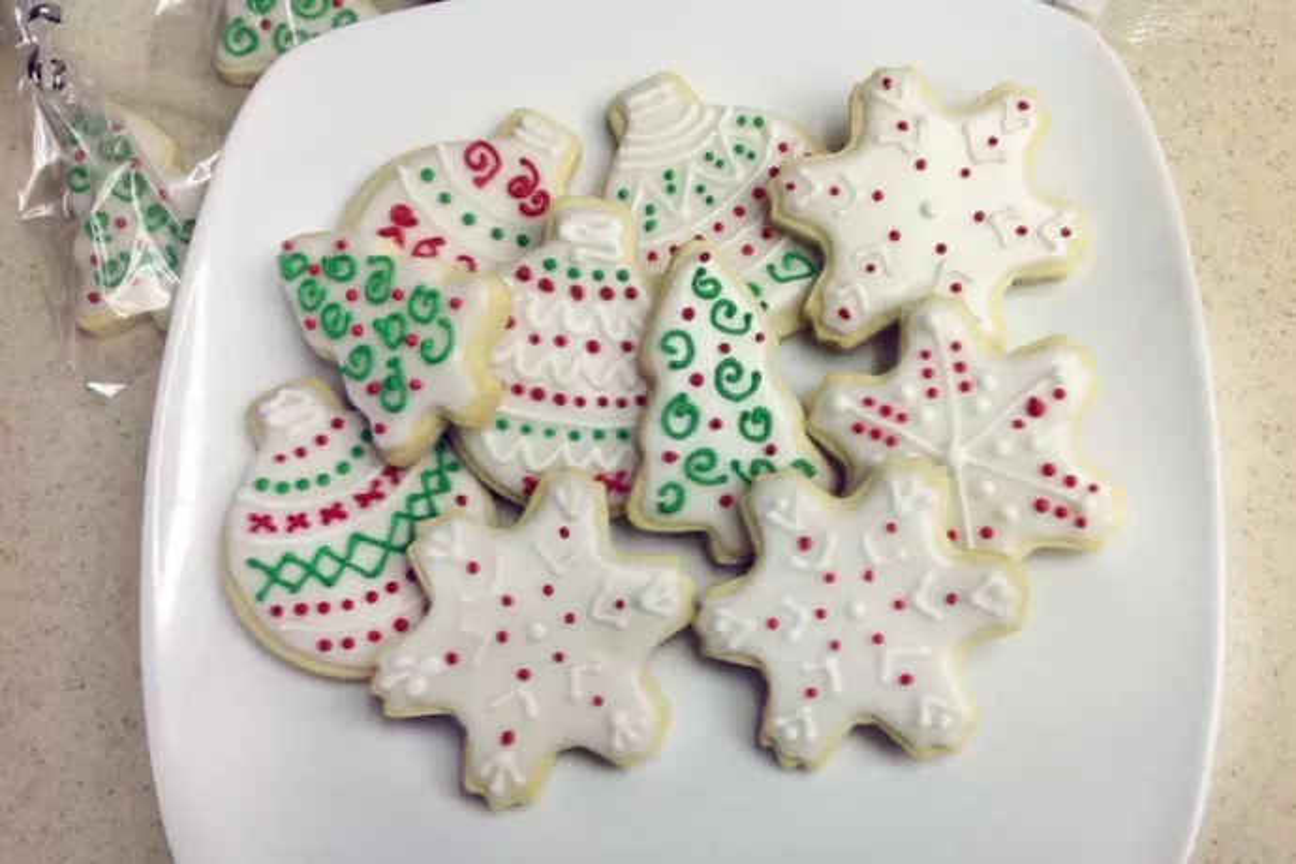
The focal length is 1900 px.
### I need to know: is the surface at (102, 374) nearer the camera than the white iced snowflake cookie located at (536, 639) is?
No

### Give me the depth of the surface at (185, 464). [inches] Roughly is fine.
19in

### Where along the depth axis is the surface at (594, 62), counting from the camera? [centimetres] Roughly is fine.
52cm

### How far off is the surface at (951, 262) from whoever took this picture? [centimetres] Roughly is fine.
49cm

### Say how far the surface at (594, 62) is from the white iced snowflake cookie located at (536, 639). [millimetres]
163mm

